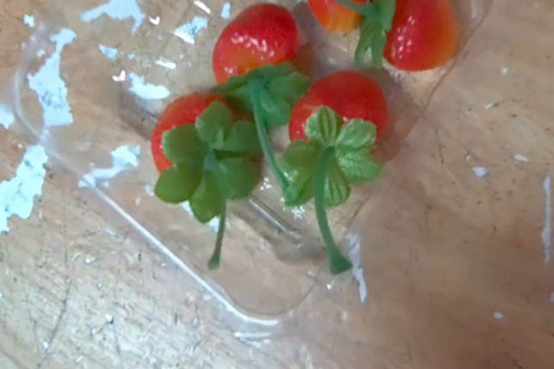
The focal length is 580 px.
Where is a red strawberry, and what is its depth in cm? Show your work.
Location: (261, 33)
Opposite edges: (214, 52), (296, 25)
Span in the image = √((296 - 214)² + (52 - 25)²) = 86 px
Actual span ≈ 2.4 cm
Distance = focal length · actual span / span in the image = 580 · 2.4 / 86 = 16.2 cm
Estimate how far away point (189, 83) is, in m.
0.179
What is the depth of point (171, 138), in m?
0.150
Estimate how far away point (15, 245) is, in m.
0.181
